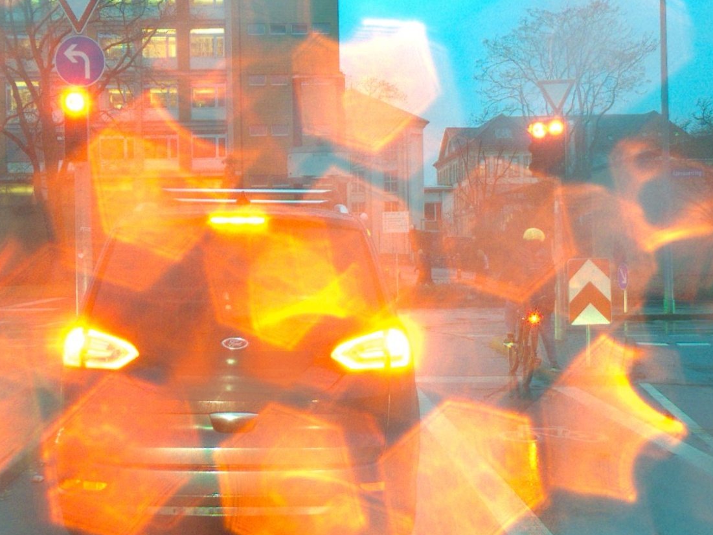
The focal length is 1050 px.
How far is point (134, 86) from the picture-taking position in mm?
12540

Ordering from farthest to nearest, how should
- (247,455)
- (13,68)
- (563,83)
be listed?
(563,83), (13,68), (247,455)

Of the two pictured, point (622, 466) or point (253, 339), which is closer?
point (253, 339)

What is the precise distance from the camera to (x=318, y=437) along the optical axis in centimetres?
469

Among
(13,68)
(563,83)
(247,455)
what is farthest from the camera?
(563,83)

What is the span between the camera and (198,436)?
463 centimetres

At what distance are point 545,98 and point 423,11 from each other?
7.18 feet

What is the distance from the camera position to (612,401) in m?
10.6

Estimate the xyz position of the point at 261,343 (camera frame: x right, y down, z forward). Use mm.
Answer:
(-431, 330, 4747)

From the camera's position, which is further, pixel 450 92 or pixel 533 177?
pixel 450 92

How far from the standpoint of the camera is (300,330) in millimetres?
4758

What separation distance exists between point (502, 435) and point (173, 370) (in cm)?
846

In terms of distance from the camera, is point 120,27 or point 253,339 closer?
point 253,339

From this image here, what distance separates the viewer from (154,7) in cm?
1253

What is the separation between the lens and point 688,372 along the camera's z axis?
12305 millimetres

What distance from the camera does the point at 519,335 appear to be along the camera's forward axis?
12645 mm

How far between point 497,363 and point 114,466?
8.51 metres

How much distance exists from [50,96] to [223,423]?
8.70 m

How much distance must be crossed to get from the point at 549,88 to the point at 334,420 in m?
11.8

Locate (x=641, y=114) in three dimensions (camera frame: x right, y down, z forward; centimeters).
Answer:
(415, -213, 1539)

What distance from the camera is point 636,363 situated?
40.9ft

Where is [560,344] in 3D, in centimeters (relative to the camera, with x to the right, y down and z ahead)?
(243, 88, 1259)

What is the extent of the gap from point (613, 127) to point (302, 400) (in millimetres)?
11826
